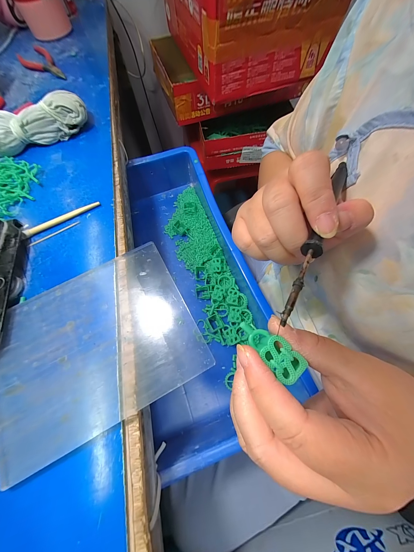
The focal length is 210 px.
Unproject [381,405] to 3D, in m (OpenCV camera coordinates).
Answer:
(0.082, 0.061, 0.097)

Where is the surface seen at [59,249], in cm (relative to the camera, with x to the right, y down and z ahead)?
(-16.0, -2.9, 22.4)

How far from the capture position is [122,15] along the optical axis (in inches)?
21.40

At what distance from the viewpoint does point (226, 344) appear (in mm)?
311

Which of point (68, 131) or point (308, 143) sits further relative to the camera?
point (68, 131)

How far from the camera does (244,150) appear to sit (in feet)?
1.944

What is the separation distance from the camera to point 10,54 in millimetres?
395

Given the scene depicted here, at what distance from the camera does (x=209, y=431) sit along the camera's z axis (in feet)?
0.830

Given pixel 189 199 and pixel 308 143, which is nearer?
pixel 308 143

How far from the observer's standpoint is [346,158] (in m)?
0.174

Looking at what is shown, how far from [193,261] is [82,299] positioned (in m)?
0.194

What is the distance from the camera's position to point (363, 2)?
159 millimetres

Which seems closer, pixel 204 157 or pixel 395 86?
pixel 395 86

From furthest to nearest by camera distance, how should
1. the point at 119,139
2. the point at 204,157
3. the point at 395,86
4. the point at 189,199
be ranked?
the point at 204,157, the point at 189,199, the point at 119,139, the point at 395,86

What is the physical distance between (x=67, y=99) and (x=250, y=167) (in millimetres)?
516

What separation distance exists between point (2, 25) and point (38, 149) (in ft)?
1.361

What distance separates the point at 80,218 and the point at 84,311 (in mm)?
115

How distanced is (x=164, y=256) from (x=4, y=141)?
0.250 m

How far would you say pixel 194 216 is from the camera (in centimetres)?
38.9

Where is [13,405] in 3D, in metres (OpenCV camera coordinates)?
(-0.153, 0.102, 0.163)

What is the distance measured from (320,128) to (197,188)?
9.79 inches

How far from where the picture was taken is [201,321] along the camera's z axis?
1.051 feet

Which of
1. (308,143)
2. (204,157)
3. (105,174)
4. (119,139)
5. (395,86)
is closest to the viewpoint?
(395,86)
